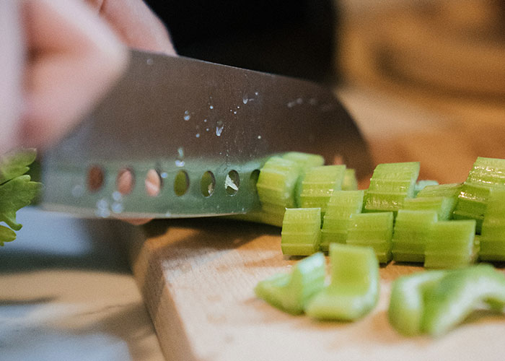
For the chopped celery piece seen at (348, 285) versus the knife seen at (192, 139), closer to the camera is the chopped celery piece.
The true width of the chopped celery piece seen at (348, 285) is 20 mm.
